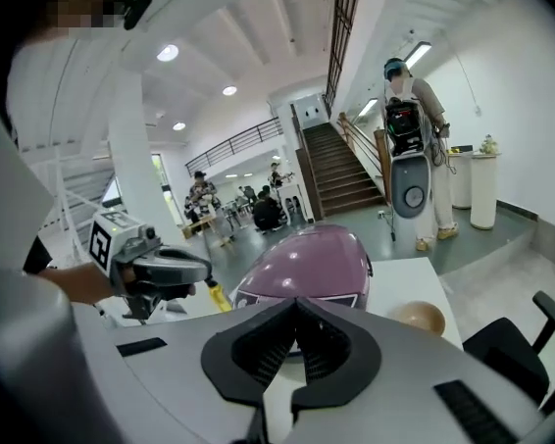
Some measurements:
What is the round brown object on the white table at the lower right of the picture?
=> A bowl
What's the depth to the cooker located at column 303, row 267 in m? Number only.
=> 0.24
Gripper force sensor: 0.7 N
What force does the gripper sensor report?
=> 0.7 N
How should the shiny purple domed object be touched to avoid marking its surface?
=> Gently, without scraping it
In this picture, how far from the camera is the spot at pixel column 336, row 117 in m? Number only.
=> 3.87
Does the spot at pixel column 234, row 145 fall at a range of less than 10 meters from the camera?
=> yep
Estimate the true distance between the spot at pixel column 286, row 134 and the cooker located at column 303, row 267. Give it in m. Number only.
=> 2.62
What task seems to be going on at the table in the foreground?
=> Handling tabletop items with grippers
